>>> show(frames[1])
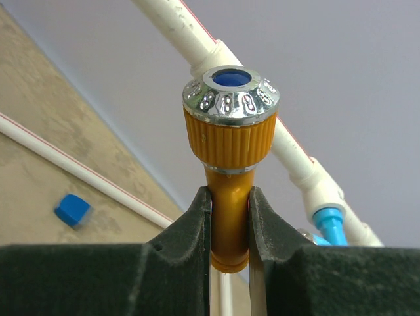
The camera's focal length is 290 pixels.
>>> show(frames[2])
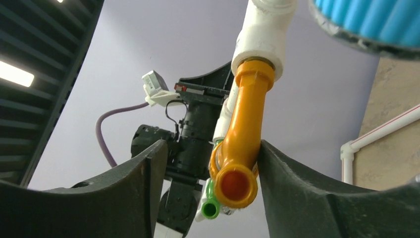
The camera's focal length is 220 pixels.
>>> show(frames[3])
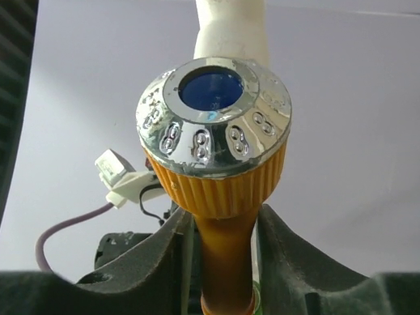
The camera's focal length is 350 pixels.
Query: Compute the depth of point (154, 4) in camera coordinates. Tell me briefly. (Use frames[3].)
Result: Maybe 79.8cm.
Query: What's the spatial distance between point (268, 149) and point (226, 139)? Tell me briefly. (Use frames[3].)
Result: Roughly 1.1cm in a straight line.
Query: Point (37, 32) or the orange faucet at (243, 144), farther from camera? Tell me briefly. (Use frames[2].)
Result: I'd go with point (37, 32).
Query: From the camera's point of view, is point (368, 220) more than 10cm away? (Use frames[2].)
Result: No.
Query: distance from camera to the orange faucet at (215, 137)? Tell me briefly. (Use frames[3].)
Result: Looks like 8.1cm.
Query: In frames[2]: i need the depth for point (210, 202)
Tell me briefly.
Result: It's roughly 24.1cm from the lens.
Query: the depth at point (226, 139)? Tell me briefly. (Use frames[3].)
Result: Roughly 8.1cm from the viewpoint.
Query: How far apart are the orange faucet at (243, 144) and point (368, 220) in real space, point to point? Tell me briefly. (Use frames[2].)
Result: Approximately 7.7cm.
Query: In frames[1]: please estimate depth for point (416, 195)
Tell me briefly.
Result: 59.4cm.
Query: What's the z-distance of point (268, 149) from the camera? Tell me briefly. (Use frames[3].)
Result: I'd say 8.4cm.
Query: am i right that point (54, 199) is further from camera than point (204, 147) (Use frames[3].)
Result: Yes.
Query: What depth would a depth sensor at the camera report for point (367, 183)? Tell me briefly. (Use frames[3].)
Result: The depth is 64.3cm.
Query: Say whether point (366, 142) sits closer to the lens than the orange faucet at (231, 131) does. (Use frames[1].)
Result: No.
